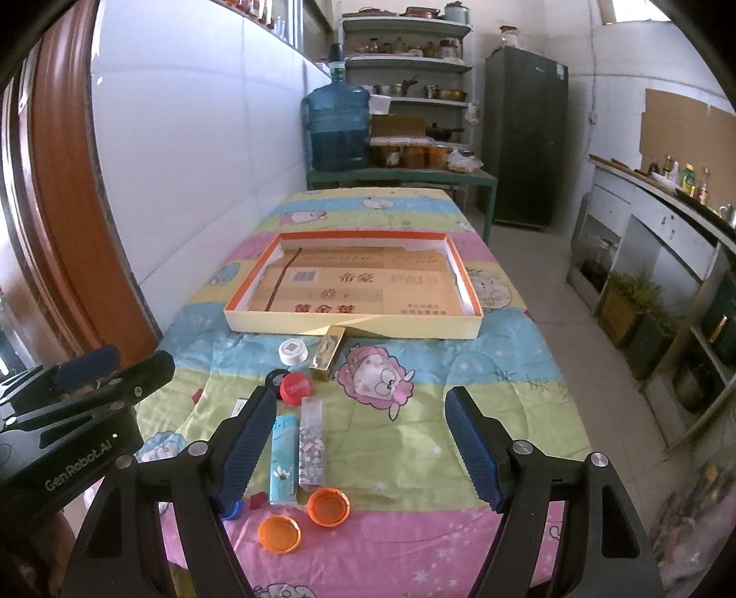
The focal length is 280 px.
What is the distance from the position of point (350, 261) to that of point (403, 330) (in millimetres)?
184

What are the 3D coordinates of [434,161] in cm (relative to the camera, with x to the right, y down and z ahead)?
(30.8, -65.9, 106.7)

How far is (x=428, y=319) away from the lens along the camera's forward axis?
0.293 m

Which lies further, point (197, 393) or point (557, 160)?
point (557, 160)

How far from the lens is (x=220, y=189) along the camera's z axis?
46.2cm

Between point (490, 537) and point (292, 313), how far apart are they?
281 millimetres

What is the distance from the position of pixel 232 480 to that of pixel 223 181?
56.2cm

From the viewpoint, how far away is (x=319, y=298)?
368mm

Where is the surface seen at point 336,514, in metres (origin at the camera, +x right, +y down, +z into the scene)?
(-0.020, 0.144, 0.168)

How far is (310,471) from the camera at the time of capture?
18.1 cm

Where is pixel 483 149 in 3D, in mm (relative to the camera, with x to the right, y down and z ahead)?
(941, -1300, 1808)

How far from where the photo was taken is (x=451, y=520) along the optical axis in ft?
0.524

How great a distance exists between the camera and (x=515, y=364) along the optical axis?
0.275 meters

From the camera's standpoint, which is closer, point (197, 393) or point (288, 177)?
point (197, 393)

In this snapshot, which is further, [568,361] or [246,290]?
[568,361]

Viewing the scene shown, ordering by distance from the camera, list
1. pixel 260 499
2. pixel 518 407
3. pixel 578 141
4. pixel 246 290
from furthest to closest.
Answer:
1. pixel 578 141
2. pixel 246 290
3. pixel 518 407
4. pixel 260 499

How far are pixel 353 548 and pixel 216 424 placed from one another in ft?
0.534

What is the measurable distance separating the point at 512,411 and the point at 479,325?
10.2cm

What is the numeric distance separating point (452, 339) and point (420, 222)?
0.364 metres

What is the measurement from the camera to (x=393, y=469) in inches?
7.77

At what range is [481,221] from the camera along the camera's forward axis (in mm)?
1984

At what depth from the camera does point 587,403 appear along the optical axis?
745mm

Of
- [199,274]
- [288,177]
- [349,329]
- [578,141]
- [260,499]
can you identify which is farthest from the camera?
[578,141]
